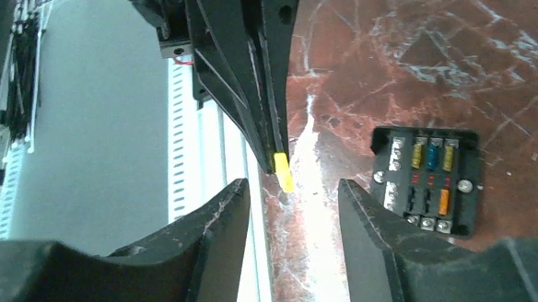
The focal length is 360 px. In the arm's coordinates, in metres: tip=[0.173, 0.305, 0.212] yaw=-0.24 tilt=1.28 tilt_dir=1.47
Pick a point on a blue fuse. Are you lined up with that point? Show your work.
Blue fuse: pixel (434, 150)
Going straight down, the gripper lands at: (382, 236)
Offset right in the image ≈ 0.055 m
Offset up in the image ≈ 0.063 m
Image right, in the arm's axes = (cos(yaw), sin(yaw)) = (cos(-0.24), sin(-0.24)) = (0.971, -0.238)
Image up, in the arm's axes = (-sin(yaw), cos(yaw)) = (0.238, 0.971)
Move = offset right * image right + offset up * image up = 0.055 * (0.971, -0.238) + 0.063 * (0.238, 0.971) = (0.068, 0.048) m
New position = tip + move = (0.173, 0.305) + (0.068, 0.048) = (0.241, 0.353) m
Distance to move = sqrt(0.068^2 + 0.048^2) = 0.083 m
Lined up (within 0.02 m)? 0.083 >= 0.02, so no
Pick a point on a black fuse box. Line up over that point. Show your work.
Black fuse box: pixel (427, 168)
Going straight down, the gripper lands at: (382, 236)
Offset right in the image ≈ 0.048 m
Offset up in the image ≈ 0.049 m
Image right, in the arm's axes = (cos(yaw), sin(yaw)) = (cos(-0.24), sin(-0.24)) = (0.971, -0.238)
Image up, in the arm's axes = (-sin(yaw), cos(yaw)) = (0.238, 0.971)
Move = offset right * image right + offset up * image up = 0.048 * (0.971, -0.238) + 0.049 * (0.238, 0.971) = (0.058, 0.036) m
New position = tip + move = (0.173, 0.305) + (0.058, 0.036) = (0.231, 0.341) m
Distance to move = sqrt(0.058^2 + 0.036^2) = 0.068 m
Lined up before the move (within 0.02 m)? 0.068 >= 0.02, so no
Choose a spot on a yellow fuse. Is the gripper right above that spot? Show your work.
Yellow fuse: pixel (444, 199)
Going straight down, the gripper lands at: (382, 236)
Offset right in the image ≈ 0.057 m
Offset up in the image ≈ 0.022 m
Image right, in the arm's axes = (cos(yaw), sin(yaw)) = (cos(-0.24), sin(-0.24)) = (0.971, -0.238)
Image up, in the arm's axes = (-sin(yaw), cos(yaw)) = (0.238, 0.971)
Move = offset right * image right + offset up * image up = 0.057 * (0.971, -0.238) + 0.022 * (0.238, 0.971) = (0.061, 0.008) m
New position = tip + move = (0.173, 0.305) + (0.061, 0.008) = (0.234, 0.313) m
Distance to move = sqrt(0.061^2 + 0.008^2) = 0.062 m
Lined up (within 0.02 m)? 0.062 >= 0.02, so no
